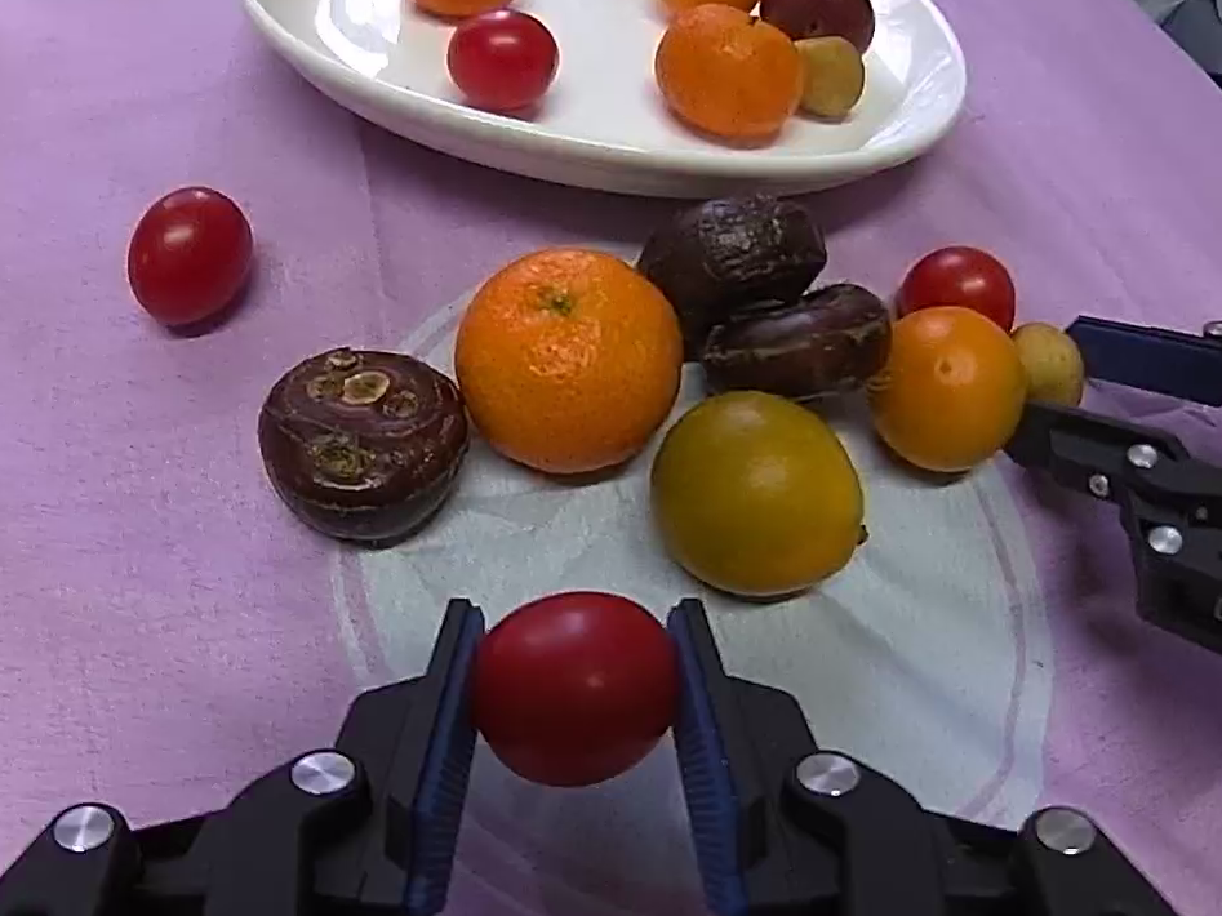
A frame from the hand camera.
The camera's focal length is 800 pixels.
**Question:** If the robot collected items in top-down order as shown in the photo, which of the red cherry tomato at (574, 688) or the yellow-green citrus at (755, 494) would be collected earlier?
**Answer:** The yellow-green citrus

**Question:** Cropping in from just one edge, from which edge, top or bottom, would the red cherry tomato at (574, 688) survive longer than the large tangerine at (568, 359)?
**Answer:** Top

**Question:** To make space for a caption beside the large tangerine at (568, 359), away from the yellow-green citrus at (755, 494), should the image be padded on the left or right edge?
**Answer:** Left

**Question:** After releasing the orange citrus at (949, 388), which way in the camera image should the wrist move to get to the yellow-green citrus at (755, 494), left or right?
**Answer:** Left

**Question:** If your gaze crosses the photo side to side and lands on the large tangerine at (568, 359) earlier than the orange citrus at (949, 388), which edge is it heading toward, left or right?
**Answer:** Right

